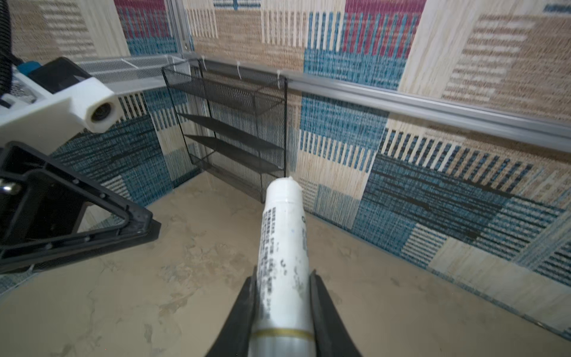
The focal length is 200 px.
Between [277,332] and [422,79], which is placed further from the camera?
[422,79]

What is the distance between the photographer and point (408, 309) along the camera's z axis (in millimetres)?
448

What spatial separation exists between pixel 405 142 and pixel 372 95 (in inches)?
5.39

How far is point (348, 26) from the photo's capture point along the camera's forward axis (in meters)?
0.40

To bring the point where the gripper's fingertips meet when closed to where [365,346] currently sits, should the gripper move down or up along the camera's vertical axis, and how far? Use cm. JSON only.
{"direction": "down", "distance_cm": 26.2}

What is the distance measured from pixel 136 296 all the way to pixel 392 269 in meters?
0.62

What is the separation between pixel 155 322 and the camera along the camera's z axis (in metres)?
0.41

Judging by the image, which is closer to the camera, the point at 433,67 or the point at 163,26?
the point at 433,67

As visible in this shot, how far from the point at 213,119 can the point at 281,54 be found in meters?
0.31

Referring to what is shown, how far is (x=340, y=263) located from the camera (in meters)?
0.53

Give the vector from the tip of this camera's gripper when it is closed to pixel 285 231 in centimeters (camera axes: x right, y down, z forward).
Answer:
(0.2, -2.6, 0.2)

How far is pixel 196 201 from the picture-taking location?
68.9 cm

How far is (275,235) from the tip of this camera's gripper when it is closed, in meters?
0.02

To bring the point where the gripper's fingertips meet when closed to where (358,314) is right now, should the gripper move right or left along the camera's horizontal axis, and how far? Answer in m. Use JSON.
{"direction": "right", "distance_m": 0.168}

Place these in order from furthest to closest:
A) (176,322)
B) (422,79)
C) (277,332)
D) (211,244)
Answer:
(211,244) > (176,322) > (422,79) > (277,332)

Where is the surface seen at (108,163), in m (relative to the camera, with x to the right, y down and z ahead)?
(-0.511, -0.036, 0.588)

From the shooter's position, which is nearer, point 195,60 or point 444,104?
point 444,104

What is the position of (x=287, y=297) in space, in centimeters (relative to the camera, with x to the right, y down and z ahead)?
(0.2, 4.2, 7.5)

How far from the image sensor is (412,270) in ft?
1.71

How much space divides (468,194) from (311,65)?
16.92 inches

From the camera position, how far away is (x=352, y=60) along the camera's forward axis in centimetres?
41.9

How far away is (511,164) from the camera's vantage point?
0.36m

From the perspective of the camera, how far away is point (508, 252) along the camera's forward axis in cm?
42.8

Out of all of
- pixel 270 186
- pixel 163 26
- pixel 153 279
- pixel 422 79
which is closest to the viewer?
pixel 270 186

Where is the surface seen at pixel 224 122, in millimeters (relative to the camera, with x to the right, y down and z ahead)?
(-208, -180, 718)

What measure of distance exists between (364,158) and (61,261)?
1.724 ft

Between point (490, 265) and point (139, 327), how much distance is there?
0.77m
